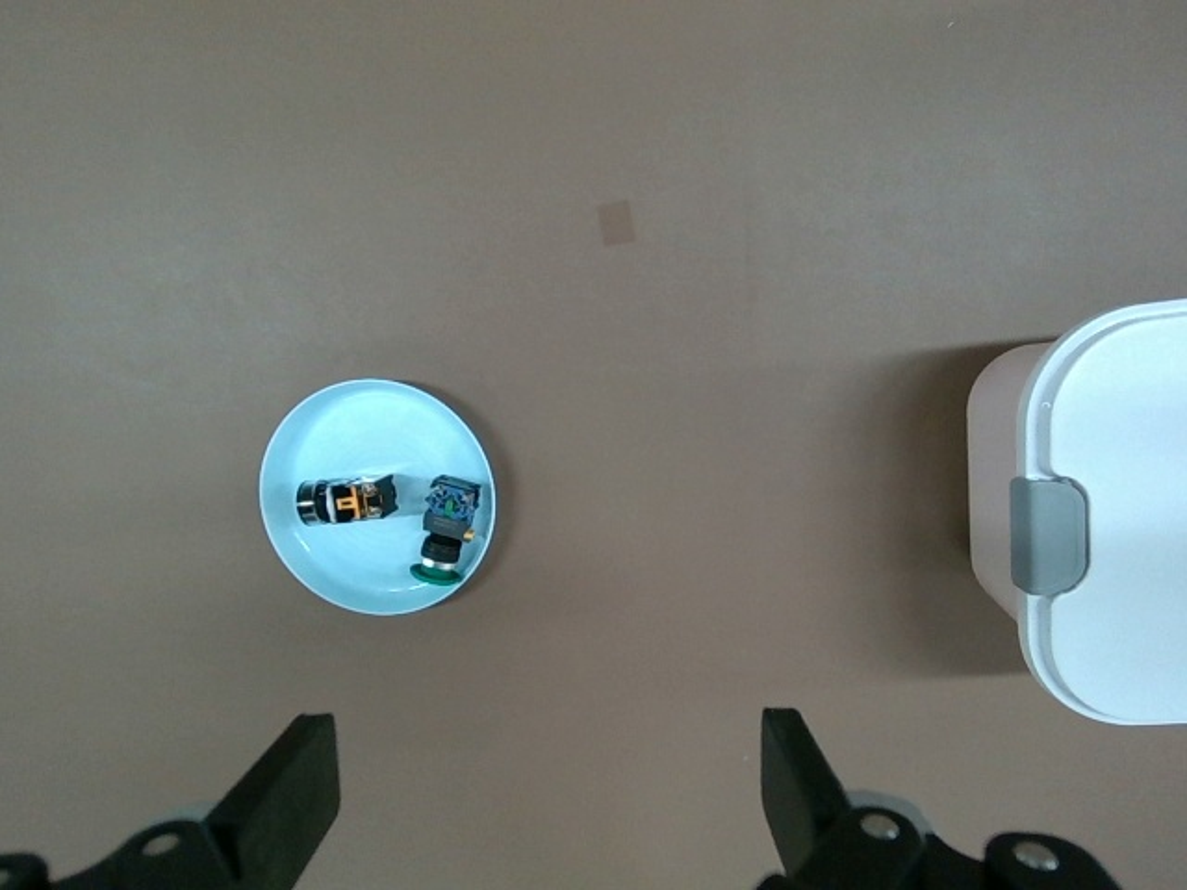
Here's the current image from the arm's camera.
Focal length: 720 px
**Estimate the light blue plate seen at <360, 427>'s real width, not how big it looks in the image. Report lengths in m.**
0.184 m

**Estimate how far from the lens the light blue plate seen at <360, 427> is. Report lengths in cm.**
55.8 cm

